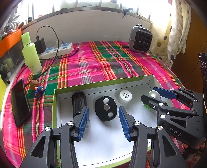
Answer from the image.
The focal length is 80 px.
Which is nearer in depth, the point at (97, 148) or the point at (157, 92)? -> the point at (97, 148)
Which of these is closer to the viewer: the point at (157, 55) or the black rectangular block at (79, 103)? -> the black rectangular block at (79, 103)
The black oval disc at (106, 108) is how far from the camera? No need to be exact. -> approximately 13 cm
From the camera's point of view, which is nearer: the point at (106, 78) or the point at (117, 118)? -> the point at (117, 118)
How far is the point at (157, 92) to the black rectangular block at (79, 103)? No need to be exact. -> approximately 16 cm
